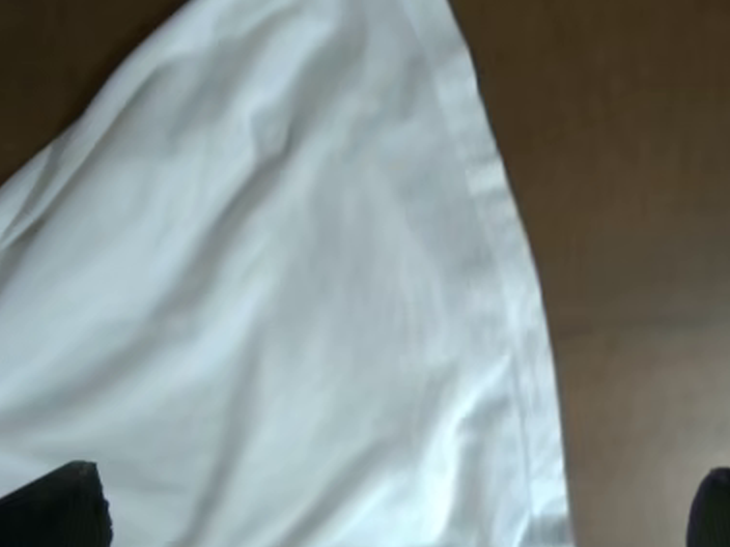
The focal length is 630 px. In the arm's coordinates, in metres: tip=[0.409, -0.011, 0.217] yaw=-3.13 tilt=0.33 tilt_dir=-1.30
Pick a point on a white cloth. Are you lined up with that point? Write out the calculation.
White cloth: pixel (221, 312)
Spot straight below the gripper: (438, 288)
Gap right in the picture ≈ -0.113 m
Gap up in the picture ≈ -0.015 m
Picture right, in the arm's axes = (cos(yaw), sin(yaw)) = (cos(-3.13), sin(-3.13)) = (-1.000, -0.012)
Picture up, in the arm's axes = (-sin(yaw), cos(yaw)) = (0.012, -1.000)
Move = gap right × picture right + gap up × picture up = -0.113 × (-1.000, -0.012) + (-0.015) × (0.012, -1.000) = (0.113, 0.016) m
Target = tip + move = (0.409, -0.011) + (0.113, 0.016) = (0.522, 0.005) m
Distance to move = √(0.113² + 0.016²) = 0.114 m
Lined up (within 0.02 m)? 0.114 ≥ 0.02, so no
